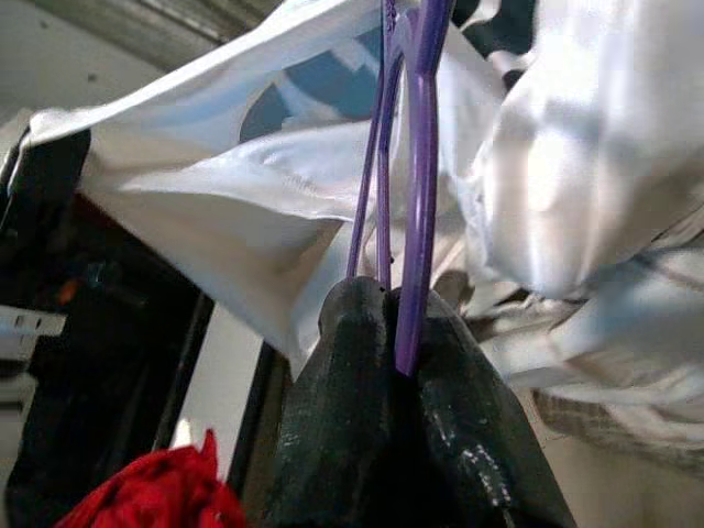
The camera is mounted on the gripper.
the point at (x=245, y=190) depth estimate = 10 inches.
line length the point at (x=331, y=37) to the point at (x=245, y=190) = 4 inches.
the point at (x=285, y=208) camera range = 10 inches.
